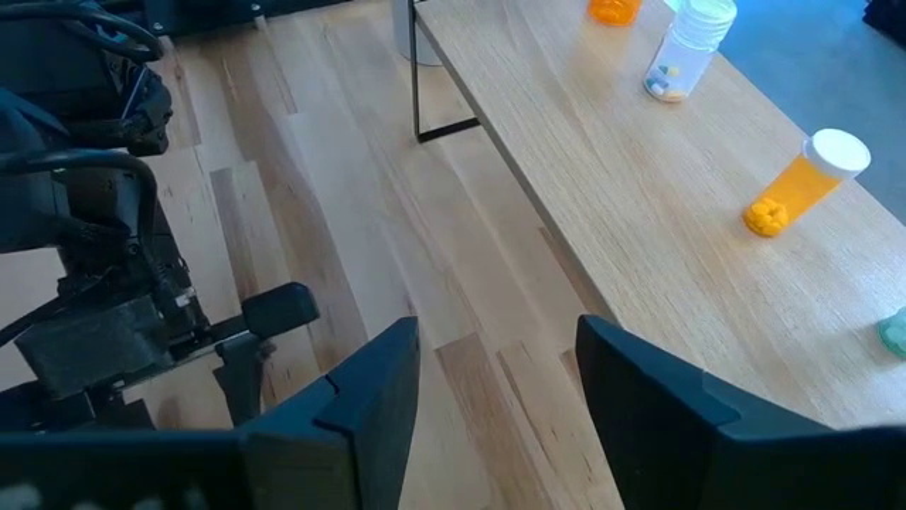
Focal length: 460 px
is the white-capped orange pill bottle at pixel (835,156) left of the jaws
nope
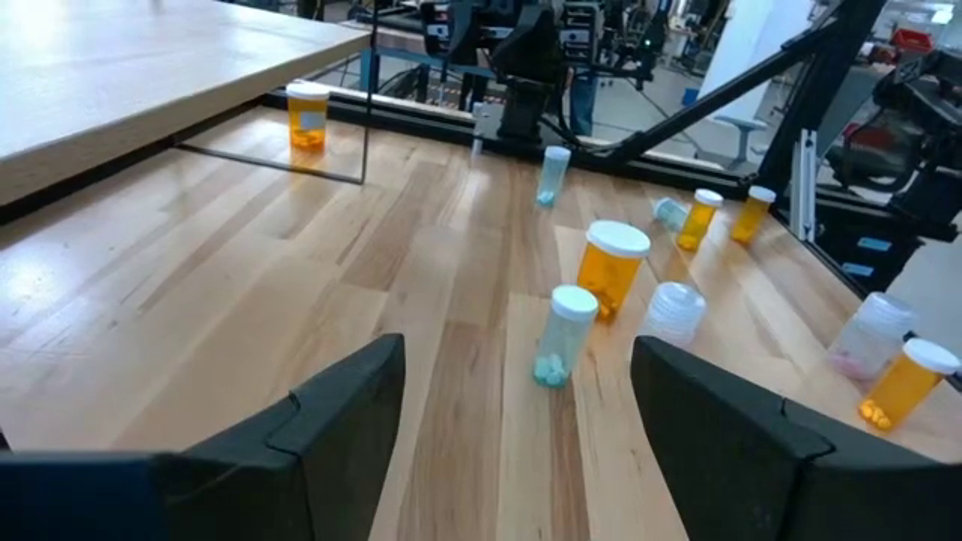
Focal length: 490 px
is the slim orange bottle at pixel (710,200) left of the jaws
nope
